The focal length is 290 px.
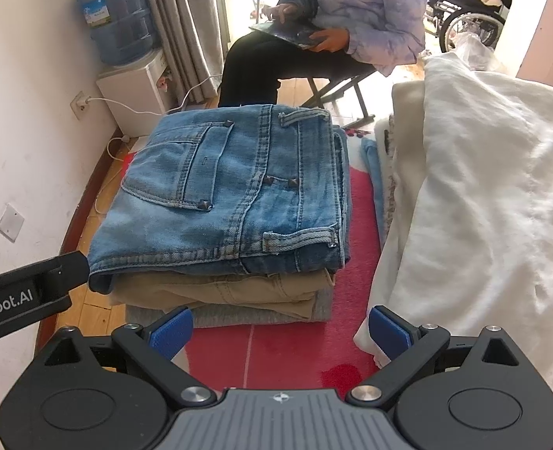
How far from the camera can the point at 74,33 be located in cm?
66.8

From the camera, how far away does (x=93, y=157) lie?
0.951m

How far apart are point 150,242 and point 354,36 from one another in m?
0.733

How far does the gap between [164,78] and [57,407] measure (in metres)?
1.180

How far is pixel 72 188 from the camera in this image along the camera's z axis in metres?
0.854

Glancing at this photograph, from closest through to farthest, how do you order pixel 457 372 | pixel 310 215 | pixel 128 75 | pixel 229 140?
1. pixel 457 372
2. pixel 310 215
3. pixel 229 140
4. pixel 128 75

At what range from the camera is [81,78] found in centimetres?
78.4

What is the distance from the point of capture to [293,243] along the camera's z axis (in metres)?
0.189

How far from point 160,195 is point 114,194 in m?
0.912

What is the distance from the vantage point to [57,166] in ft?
2.498

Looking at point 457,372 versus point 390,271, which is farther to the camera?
point 390,271

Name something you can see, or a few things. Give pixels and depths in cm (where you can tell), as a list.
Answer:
- wheelchair [468,14]
- red patterned cover [296,347]: 28.0 cm
- grey garment [245,318]: 25.7 cm

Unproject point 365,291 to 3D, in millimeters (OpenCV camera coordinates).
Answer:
(95, 70, 297)

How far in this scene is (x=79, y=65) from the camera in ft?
2.473

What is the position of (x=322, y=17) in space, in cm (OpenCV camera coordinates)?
(13.3, -62.8, 71.0)

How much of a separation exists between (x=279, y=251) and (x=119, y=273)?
13.8 centimetres

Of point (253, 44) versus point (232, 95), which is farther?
point (232, 95)

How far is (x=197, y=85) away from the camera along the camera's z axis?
1099 millimetres
